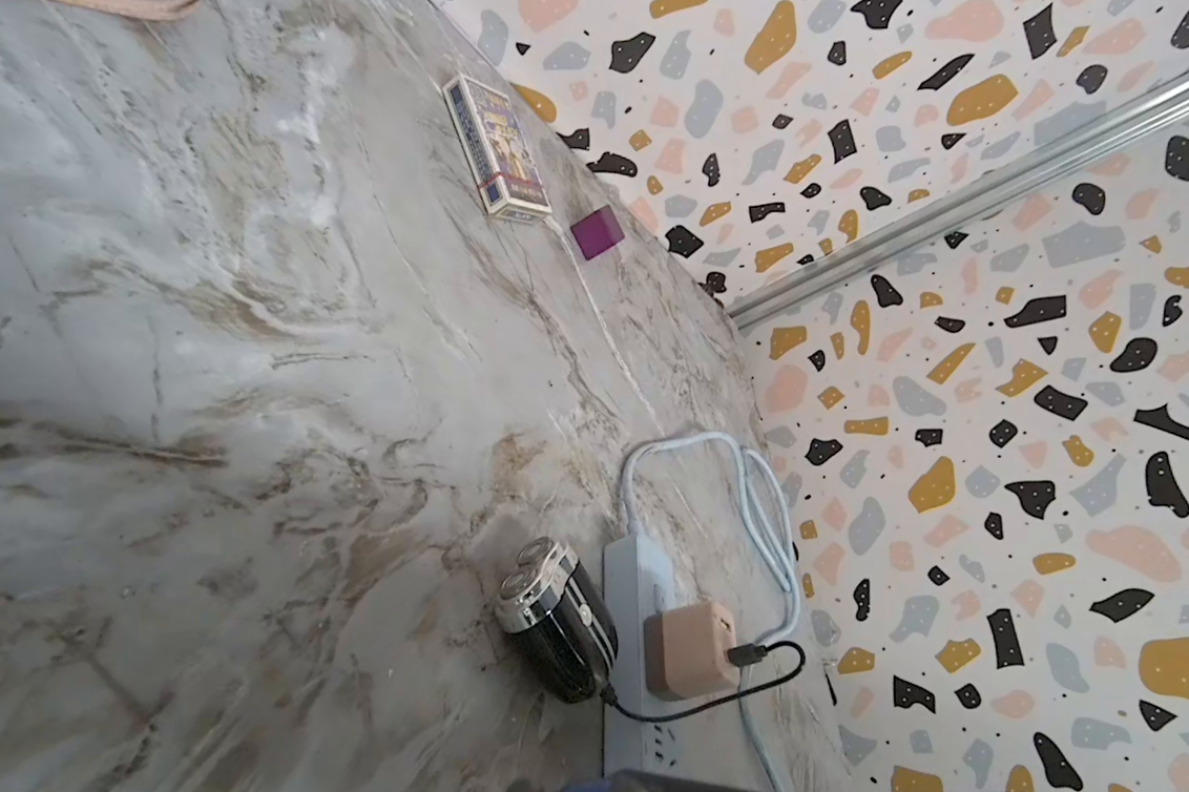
Operator: What's the actual width across the tan adapter at 687,638? Give it in cm. Return JSON.
Robot: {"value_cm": 4.9}
Operator: Which object has the greater depth, the tan adapter at 687,638 or the black shaver at 555,616? Return JSON.
Robot: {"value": "tan adapter"}
